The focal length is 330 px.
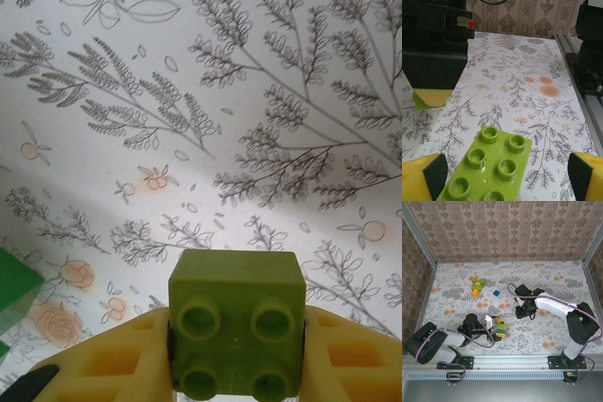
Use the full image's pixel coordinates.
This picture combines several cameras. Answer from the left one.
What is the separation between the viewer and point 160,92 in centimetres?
13.7

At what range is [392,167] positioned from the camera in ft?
0.396

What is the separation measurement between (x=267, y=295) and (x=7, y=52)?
0.153 meters

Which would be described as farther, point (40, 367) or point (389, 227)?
point (389, 227)

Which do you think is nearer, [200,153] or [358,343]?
[358,343]

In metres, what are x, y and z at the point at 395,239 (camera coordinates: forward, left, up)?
(0.128, -0.080, -0.016)

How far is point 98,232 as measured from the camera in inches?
6.48

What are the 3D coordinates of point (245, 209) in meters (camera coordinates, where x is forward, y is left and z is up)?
(0.142, -0.019, -0.004)

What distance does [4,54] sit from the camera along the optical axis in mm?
151

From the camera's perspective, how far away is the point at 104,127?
148 millimetres

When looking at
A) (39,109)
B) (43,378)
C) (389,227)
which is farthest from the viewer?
(39,109)

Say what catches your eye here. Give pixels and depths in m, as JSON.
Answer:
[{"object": "olive green four-stud brick", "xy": [236, 323], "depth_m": 0.076}]

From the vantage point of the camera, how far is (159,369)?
0.206 feet

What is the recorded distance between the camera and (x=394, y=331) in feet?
0.454

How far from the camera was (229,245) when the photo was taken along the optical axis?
0.148m

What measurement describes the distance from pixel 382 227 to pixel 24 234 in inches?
6.81

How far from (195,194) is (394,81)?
0.294ft

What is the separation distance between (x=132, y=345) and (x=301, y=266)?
9.2cm
